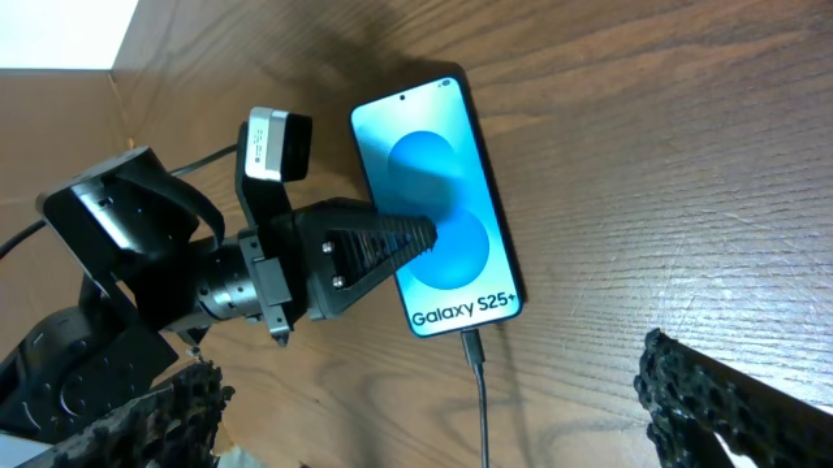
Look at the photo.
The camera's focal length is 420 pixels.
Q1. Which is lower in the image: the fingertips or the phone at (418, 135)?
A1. the fingertips

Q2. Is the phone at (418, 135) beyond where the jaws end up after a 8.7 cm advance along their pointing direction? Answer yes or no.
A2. yes

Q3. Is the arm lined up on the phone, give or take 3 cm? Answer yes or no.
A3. yes

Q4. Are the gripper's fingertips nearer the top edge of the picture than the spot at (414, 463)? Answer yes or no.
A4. yes

